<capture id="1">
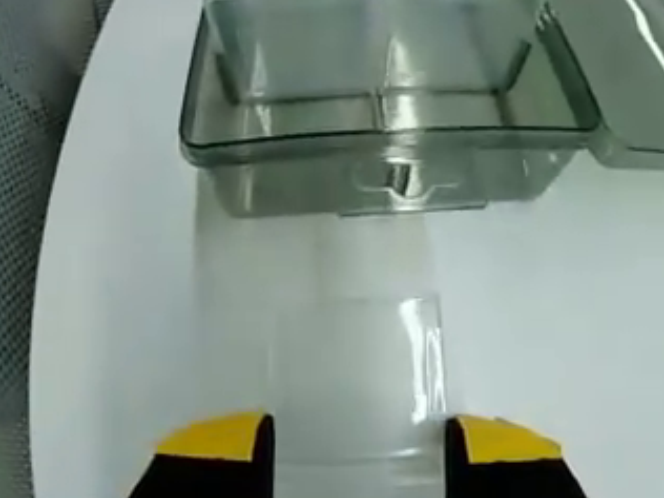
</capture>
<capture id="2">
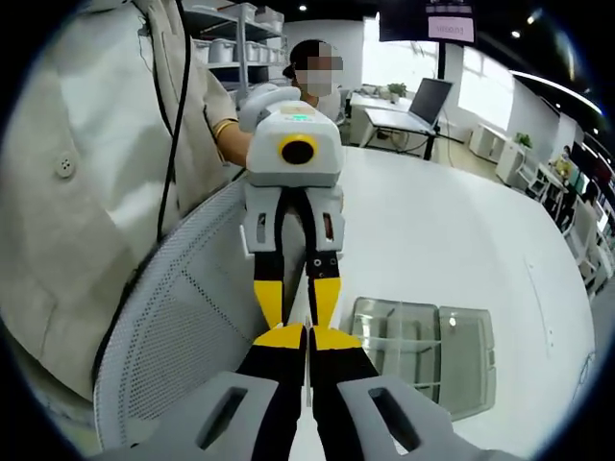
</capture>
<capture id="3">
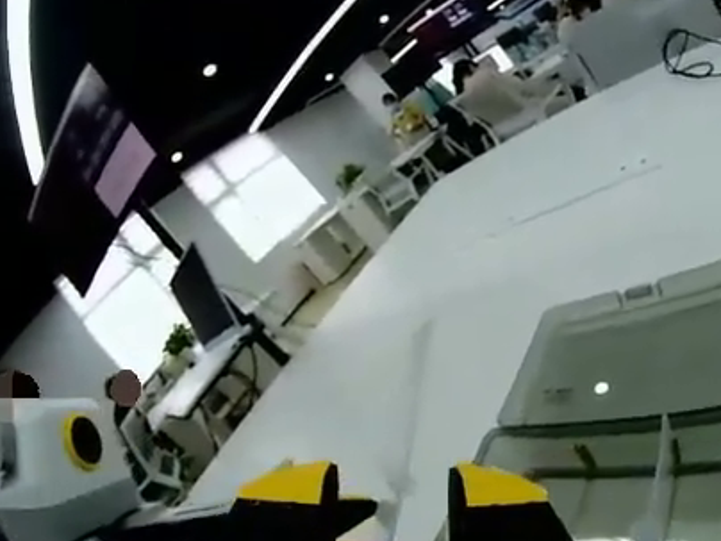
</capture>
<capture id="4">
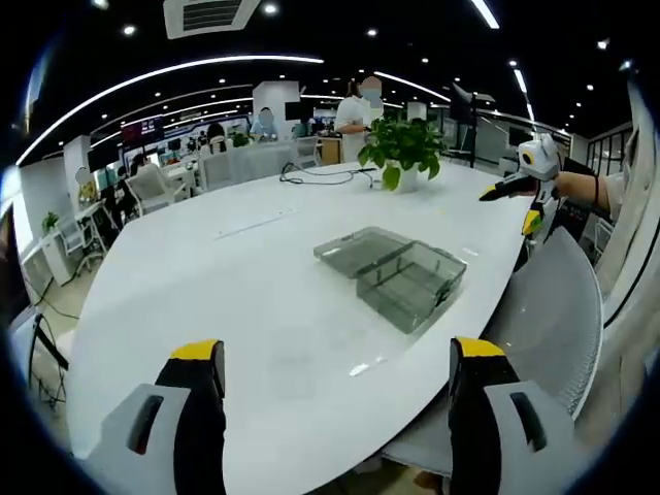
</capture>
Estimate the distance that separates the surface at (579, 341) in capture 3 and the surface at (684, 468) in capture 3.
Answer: About 4.7 inches.
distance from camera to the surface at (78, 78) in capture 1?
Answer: That's 8.5 inches.
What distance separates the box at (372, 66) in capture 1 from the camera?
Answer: Maybe 6.0 inches.
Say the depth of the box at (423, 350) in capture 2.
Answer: The box at (423, 350) in capture 2 sits about 8.0 inches away.
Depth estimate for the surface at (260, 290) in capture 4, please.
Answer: I'd estimate 13.9 inches.
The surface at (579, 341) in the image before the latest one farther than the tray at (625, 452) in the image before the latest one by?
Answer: The surface at (579, 341) in the image before the latest one is farther by 3.3 inches.
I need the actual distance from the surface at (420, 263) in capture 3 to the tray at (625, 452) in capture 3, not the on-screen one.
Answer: Just about 22.0 inches.
